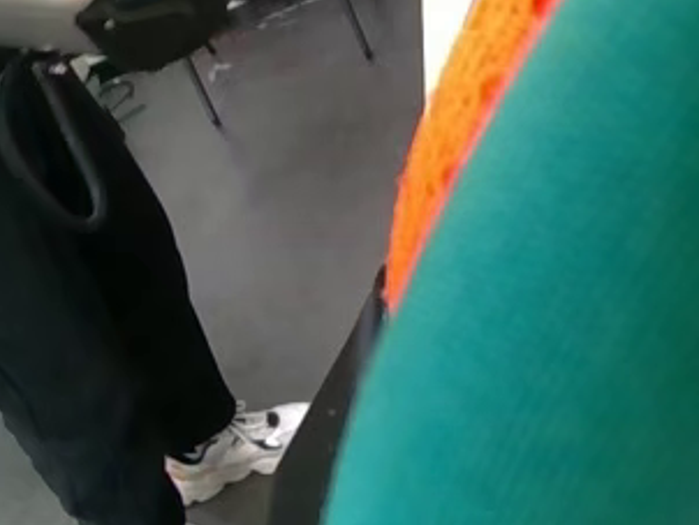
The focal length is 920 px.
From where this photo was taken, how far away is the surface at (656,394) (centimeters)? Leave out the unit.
6.4
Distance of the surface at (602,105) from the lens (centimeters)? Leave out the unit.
5.9
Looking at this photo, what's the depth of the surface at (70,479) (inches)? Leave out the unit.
38.8
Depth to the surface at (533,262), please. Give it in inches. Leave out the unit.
2.5
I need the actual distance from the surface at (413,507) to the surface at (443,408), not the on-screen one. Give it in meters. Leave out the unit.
0.008
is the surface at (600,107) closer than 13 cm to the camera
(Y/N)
Y
